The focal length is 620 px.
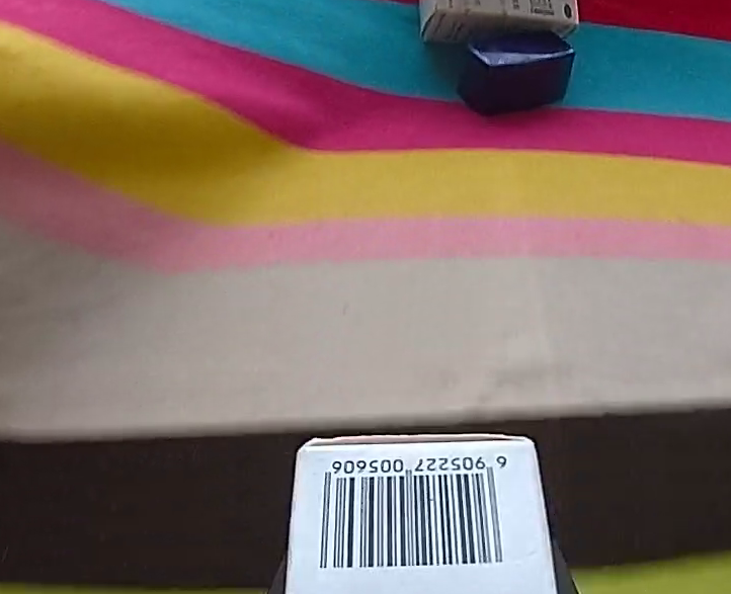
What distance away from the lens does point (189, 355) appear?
165mm

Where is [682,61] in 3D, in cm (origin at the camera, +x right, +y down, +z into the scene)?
(15.9, -12.9, 27.9)

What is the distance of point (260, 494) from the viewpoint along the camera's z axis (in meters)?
0.135

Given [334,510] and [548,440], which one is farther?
[548,440]

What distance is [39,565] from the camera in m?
0.122

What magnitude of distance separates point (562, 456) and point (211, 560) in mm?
84

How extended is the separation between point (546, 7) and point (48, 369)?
0.241 meters

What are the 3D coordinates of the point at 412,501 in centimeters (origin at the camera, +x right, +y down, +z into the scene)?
(0.7, 3.3, 9.7)

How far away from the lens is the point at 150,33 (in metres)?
0.207

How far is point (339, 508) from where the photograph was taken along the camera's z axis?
0.316 feet

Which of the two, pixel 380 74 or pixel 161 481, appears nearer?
pixel 161 481

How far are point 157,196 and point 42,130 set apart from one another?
0.046 m

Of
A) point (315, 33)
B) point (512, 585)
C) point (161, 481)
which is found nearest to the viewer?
point (512, 585)

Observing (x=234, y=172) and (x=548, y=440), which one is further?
(x=234, y=172)

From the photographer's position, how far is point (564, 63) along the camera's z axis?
0.827 ft

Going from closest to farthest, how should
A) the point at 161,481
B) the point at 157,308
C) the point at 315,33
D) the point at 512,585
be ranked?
the point at 512,585, the point at 161,481, the point at 157,308, the point at 315,33

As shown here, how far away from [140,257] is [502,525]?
0.141 m

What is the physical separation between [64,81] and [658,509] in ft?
0.667

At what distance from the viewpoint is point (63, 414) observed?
15.2 cm

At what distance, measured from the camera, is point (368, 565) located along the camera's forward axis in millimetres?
89

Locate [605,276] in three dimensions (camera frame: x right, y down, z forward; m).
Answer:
(0.073, -0.008, 0.182)

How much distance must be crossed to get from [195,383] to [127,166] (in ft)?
0.253

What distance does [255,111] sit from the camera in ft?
0.736
